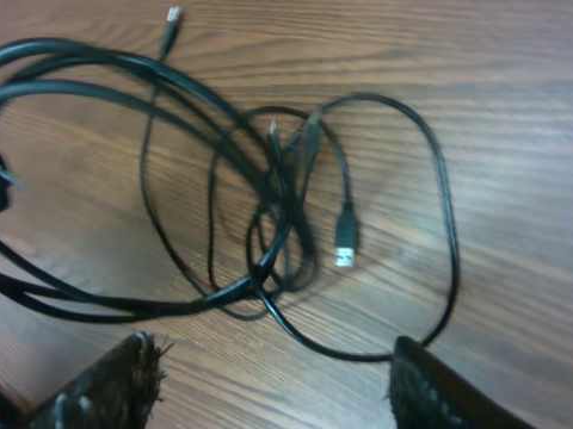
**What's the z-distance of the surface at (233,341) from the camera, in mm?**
~339 mm

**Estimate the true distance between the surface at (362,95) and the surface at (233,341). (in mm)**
~231 mm

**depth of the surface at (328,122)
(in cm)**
~30.3 cm

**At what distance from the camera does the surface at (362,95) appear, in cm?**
~29.1 cm

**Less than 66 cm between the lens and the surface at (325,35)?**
Yes

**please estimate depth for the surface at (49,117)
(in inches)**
~18.6 in

